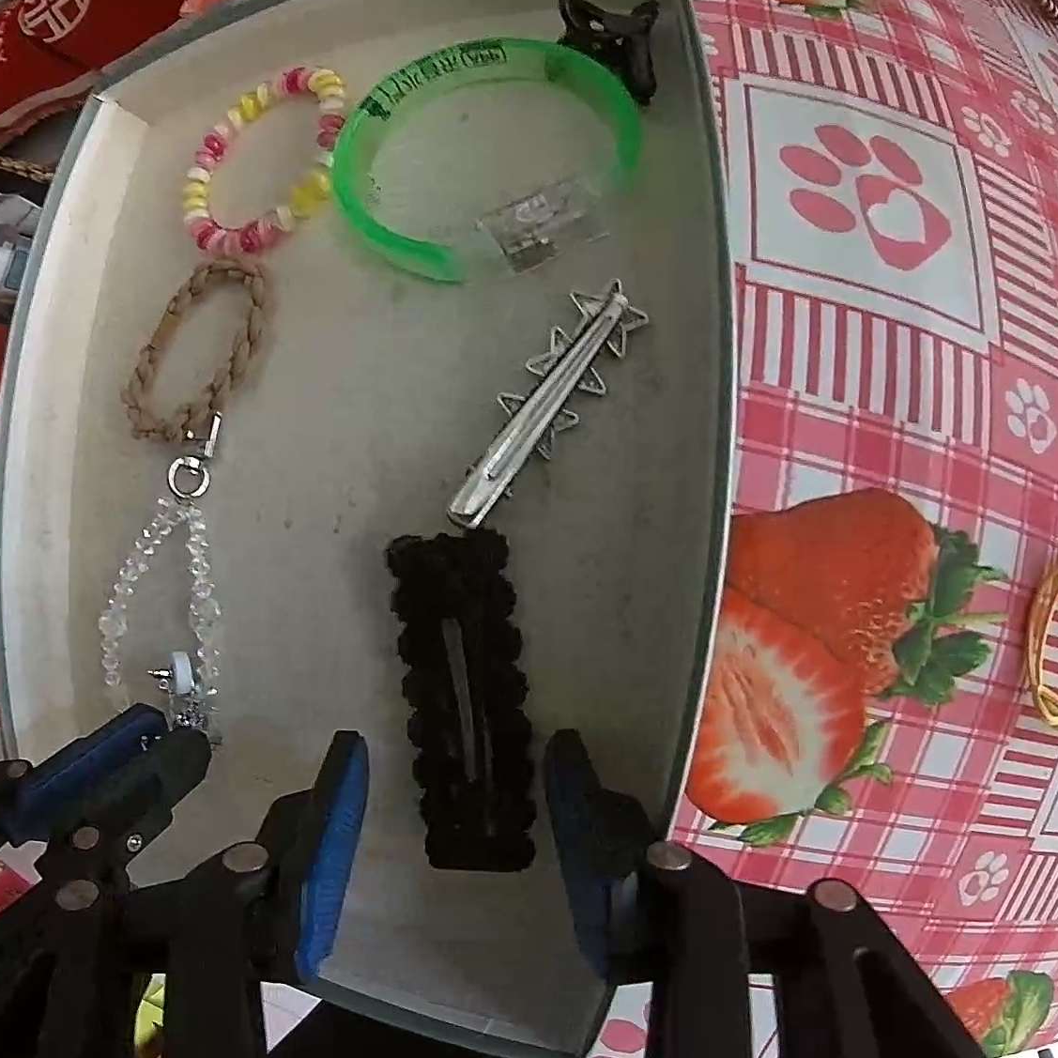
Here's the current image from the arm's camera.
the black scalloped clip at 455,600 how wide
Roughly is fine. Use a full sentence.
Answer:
Width-wise, the black scalloped clip at 455,600 comes in at 3 cm.
